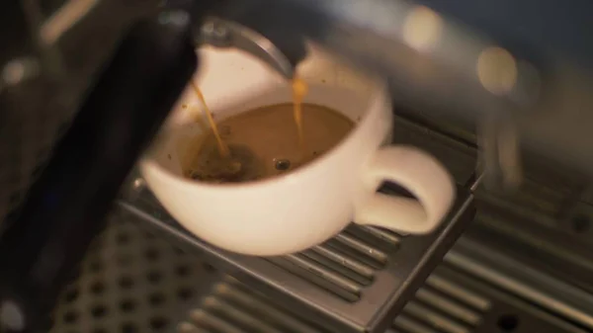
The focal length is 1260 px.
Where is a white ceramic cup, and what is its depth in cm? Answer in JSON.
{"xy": [306, 187], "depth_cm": 43.3}
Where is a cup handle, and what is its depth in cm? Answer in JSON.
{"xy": [411, 180], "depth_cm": 44.0}
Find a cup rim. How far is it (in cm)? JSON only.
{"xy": [284, 178], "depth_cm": 42.9}
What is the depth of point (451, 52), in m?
0.395
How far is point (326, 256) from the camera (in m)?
0.498
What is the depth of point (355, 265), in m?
0.493
